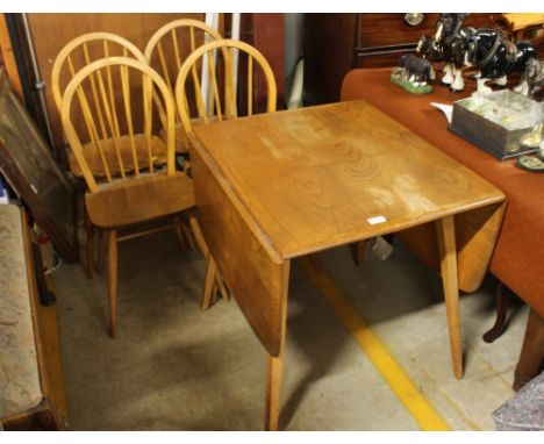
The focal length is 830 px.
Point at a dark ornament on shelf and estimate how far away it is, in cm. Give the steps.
Pixel: (413, 74)
Edges: (396, 66), (431, 86)
Size in the image = sqrt((431 - 396)^2 + (86 - 66)^2) = 40 px
Actual size ≈ 11.3 cm
Distance from the camera = focal length * actual size / size in the image = 830 * 11.3 / 40 = 234.5 cm
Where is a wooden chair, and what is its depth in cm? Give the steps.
Pixel: (135, 169)
Edges: (114, 57), (114, 334)
Size in the image = 334 - 57 = 277 px
Actual size ≈ 78.9 cm
Distance from the camera = focal length * actual size / size in the image = 830 * 78.9 / 277 = 236.4 cm
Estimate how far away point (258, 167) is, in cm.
197.7
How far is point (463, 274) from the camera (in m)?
2.058
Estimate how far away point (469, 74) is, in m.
2.438
